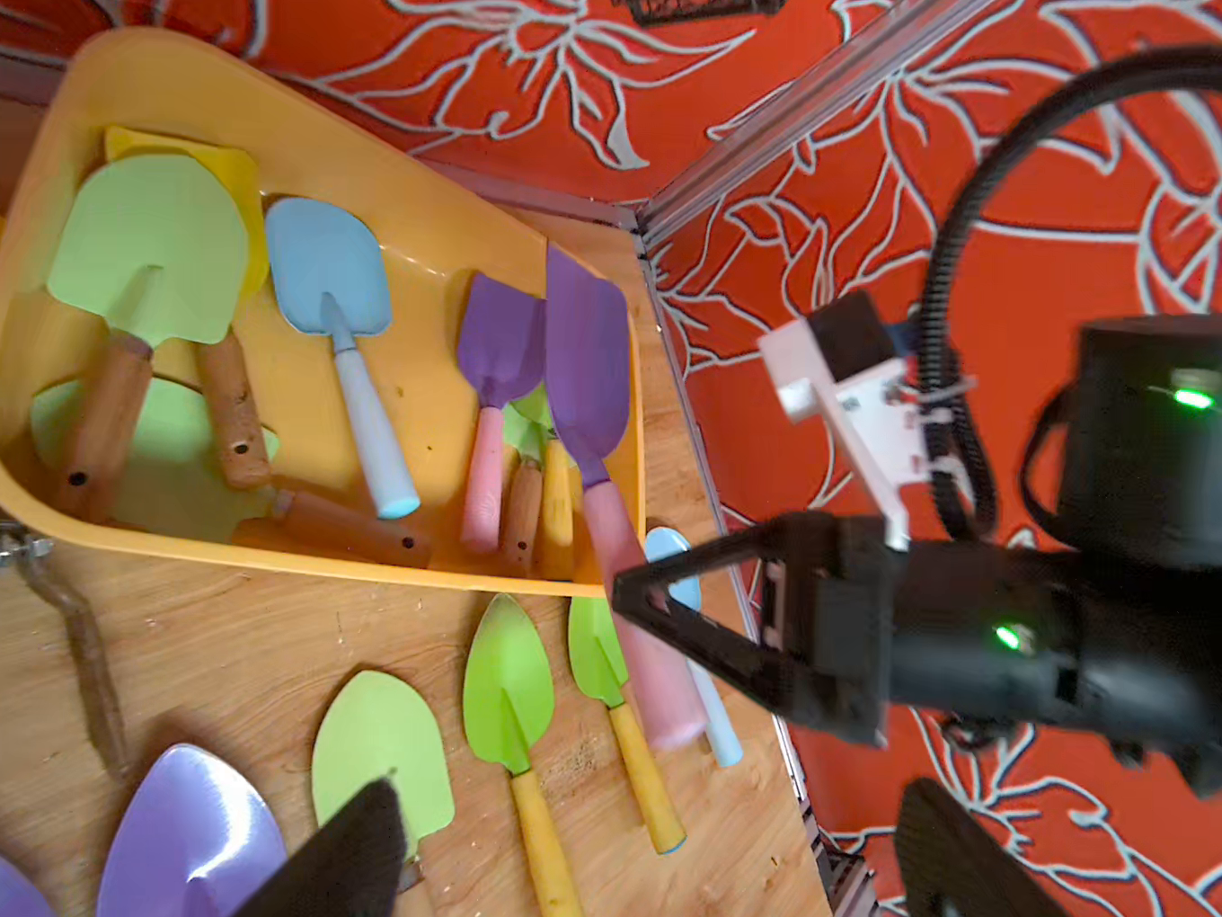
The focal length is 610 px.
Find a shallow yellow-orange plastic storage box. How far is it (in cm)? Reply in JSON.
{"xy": [146, 78], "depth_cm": 30.1}
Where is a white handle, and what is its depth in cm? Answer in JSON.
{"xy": [374, 434], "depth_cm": 36.2}
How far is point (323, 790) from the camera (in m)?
0.32
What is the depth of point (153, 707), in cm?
28.6
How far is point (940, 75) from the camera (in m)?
0.53
